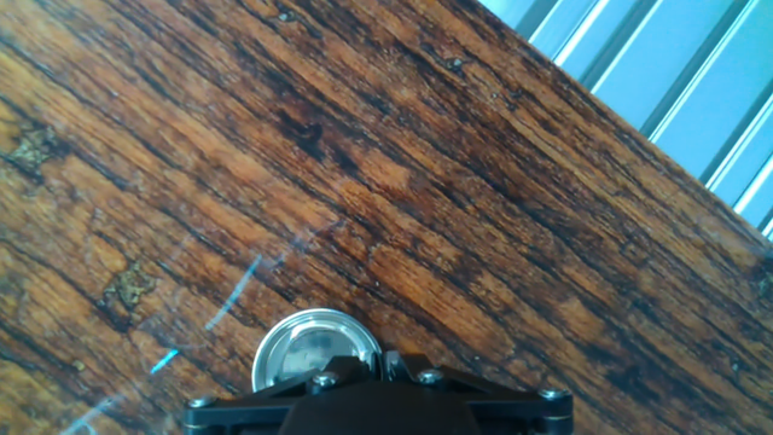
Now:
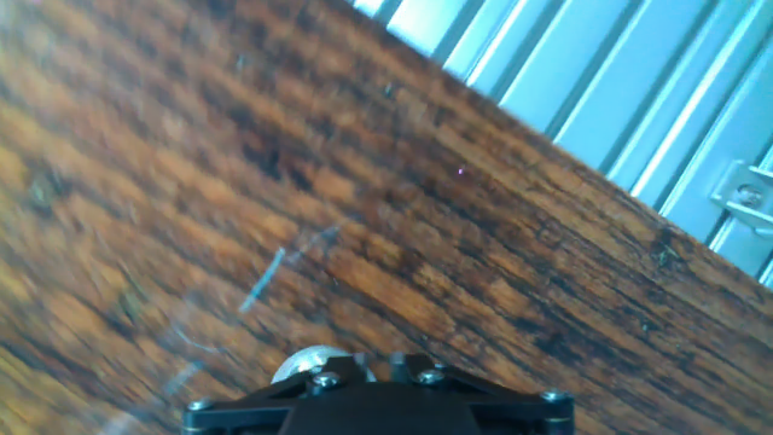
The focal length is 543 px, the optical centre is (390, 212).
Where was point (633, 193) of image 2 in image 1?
[736, 209]
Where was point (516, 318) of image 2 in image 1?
[587, 344]
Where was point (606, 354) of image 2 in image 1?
[688, 395]
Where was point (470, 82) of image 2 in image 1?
[557, 63]
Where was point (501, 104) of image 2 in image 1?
[591, 93]
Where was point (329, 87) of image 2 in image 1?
[386, 55]
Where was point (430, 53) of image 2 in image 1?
[513, 25]
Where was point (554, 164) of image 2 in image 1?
[648, 167]
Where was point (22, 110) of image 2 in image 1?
[16, 51]
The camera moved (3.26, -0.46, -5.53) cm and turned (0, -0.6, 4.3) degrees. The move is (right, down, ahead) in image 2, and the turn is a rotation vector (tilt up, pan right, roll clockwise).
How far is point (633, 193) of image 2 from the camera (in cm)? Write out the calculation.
In image 1: (736, 209)
Lens distortion: small
With the camera's turn undone = (736, 209) rotated by (0, 0.6, -4.3) degrees = (743, 183)
Parallax in x = 743 − 633 = 110 px
Pixels from centre = 743 − 390 = 353 px
Depth = (focal length × move right − pixels from centre × move ahead) / parallax = (543 × 3.26 − 353 × (-5.53)) / 110 = (1770.18 − (-1952.09)) / 110 = 3722.27 / 110 = 33.8 cm
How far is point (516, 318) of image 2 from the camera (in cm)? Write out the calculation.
In image 1: (587, 344)
Lens distortion: small
With the camera's turn undone = (587, 344) rotated by (0, 0.6, -4.3) degrees = (603, 329)
Parallax in x = 603 − 516 = 87 px
Pixels from centre = 603 − 390 = 213 px
Depth = (focal length × move right − pixels from centre × move ahead) / parallax = (543 × 3.26 − 213 × (-5.53)) / 87 = (1770.18 − (-1177.89)) / 87 = 2948.07 / 87 = 33.9 cm
